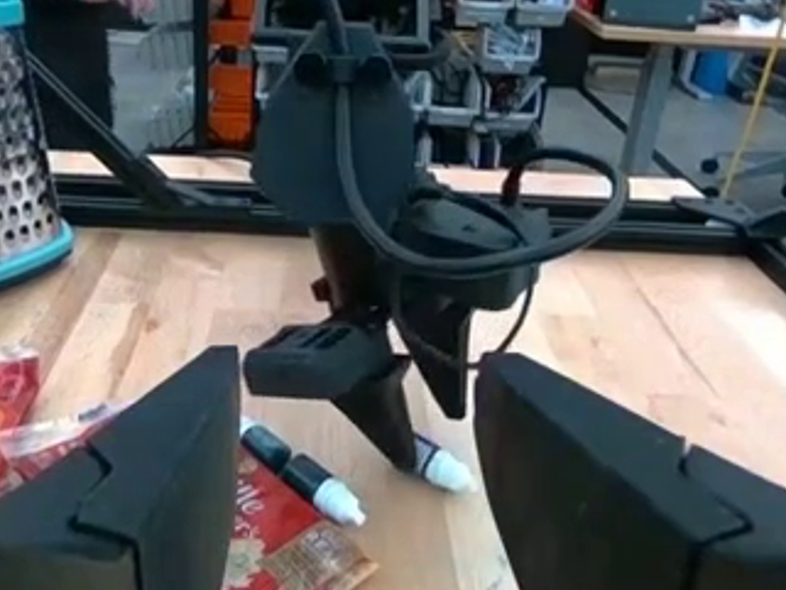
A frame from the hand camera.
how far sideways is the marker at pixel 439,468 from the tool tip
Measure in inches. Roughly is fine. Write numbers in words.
Right by three inches.
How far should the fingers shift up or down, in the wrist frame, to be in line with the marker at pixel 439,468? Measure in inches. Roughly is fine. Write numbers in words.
Down by eight inches.
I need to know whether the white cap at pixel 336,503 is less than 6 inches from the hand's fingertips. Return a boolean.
False
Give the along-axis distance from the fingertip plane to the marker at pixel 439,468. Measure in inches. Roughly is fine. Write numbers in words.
Ten inches.
